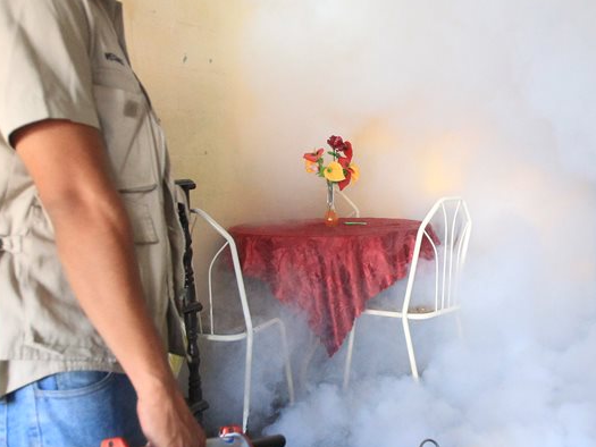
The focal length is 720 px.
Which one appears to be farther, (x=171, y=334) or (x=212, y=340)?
(x=212, y=340)

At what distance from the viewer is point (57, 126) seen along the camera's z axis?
93 cm

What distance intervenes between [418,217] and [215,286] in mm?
1263

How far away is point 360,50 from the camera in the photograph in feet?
12.9

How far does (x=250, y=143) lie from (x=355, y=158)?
664 mm

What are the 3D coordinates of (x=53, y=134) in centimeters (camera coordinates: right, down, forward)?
(-28, -10, 93)

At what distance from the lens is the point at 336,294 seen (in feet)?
9.74

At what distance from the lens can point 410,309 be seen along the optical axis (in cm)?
312

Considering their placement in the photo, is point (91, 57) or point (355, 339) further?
point (355, 339)

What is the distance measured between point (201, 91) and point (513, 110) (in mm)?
1649

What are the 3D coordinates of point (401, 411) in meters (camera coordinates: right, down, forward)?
(0.42, 0.76, 2.86)

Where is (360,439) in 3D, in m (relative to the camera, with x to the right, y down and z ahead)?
(0.25, 0.86, 2.83)

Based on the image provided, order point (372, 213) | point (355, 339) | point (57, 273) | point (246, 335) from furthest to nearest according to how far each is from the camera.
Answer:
point (372, 213) > point (355, 339) > point (246, 335) > point (57, 273)

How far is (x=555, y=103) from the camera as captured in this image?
3624 millimetres

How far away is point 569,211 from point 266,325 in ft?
6.73

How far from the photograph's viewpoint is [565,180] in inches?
154

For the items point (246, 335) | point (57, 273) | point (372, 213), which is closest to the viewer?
point (57, 273)

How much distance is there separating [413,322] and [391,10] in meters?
1.70

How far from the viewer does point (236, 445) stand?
3.15 ft

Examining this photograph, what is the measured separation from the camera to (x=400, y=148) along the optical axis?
4.12 meters

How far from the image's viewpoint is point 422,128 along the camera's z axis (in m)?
4.08

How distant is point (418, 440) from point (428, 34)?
223 centimetres

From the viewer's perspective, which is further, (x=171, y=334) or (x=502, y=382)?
(x=502, y=382)
